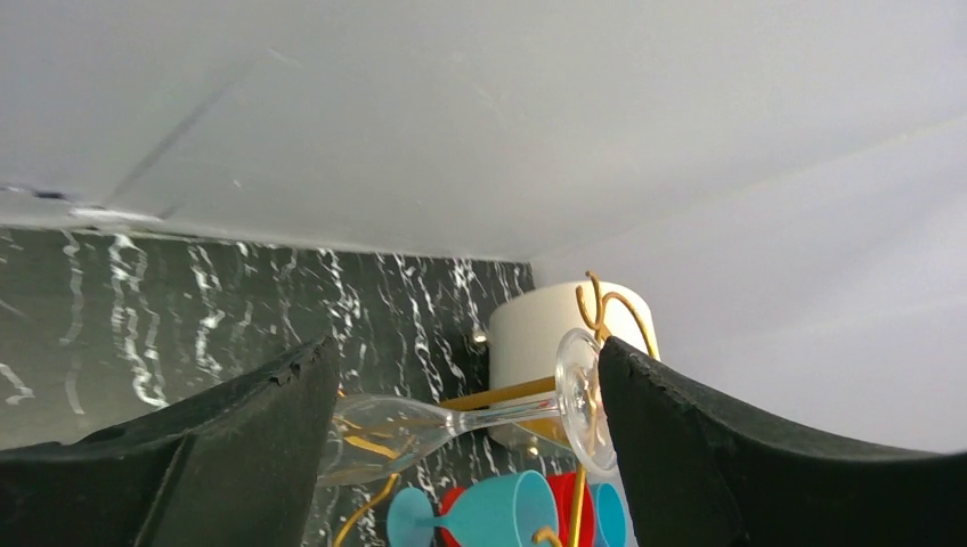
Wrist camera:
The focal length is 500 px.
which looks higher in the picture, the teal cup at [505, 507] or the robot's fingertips The robot's fingertips
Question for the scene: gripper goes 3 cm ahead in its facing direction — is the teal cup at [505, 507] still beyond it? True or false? True
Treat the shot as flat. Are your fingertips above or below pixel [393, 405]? Above
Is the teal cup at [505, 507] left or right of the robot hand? Right
